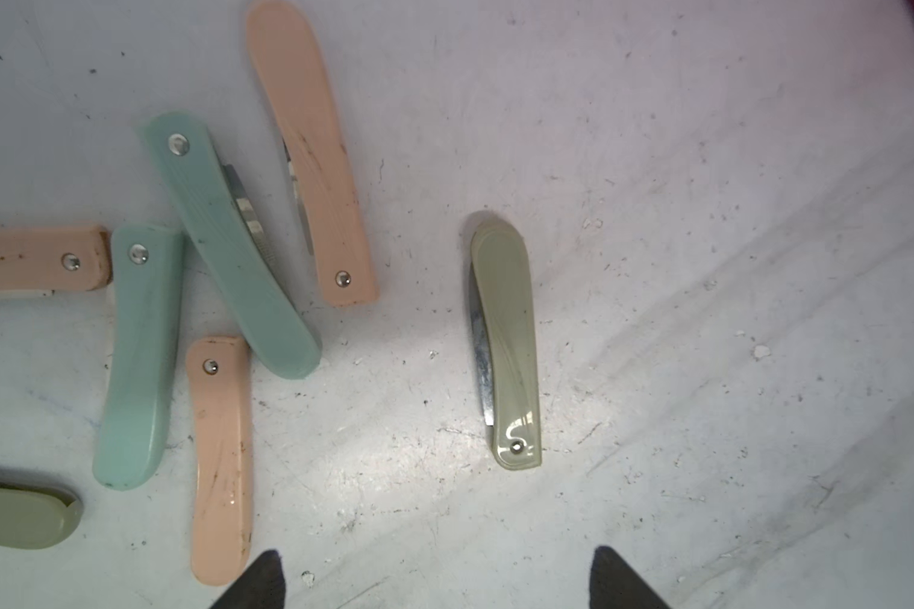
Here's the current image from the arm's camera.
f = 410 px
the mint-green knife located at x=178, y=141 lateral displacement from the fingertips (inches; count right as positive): -3.2
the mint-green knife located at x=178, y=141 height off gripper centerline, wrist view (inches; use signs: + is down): -3.2
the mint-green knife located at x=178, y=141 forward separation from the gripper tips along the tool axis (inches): 3.5
